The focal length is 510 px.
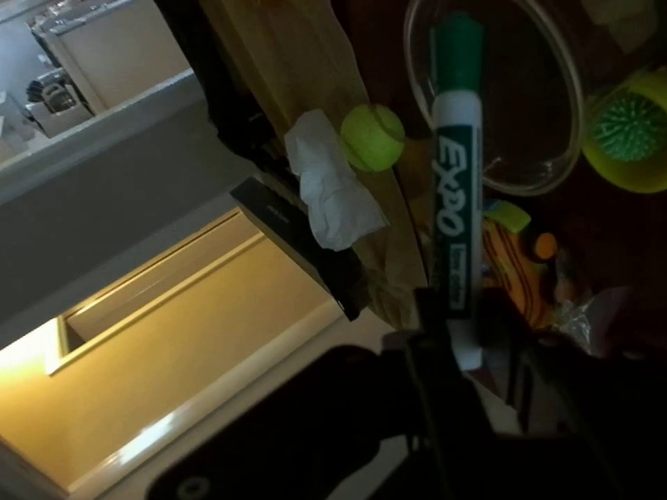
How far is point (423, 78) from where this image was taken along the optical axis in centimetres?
23.7

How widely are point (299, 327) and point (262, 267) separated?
89.9 cm

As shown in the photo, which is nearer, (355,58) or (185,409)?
(355,58)

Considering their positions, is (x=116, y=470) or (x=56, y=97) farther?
(x=56, y=97)

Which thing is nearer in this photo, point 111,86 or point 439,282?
point 439,282

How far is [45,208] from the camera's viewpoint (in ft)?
6.112

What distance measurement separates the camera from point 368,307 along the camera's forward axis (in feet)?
3.000

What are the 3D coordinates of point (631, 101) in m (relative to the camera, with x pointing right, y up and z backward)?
(0.147, 0.074, -0.243)

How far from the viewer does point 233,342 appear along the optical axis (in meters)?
3.032

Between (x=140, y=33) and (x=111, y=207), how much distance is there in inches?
48.62

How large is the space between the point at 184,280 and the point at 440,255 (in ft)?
12.935

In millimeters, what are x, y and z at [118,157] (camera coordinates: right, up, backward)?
(-781, 336, -1930)

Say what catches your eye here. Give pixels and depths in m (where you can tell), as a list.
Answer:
- green spiky ball (631, 126): 0.246 m
- clear container (579, 122)
- green-capped white Expo marker (456, 202): 0.152 m

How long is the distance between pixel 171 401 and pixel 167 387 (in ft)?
0.477

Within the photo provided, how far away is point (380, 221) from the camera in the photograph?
64.0 cm

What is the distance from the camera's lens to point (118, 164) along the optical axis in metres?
1.937

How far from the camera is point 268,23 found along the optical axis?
23.28 inches

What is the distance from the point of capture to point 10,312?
1931 millimetres
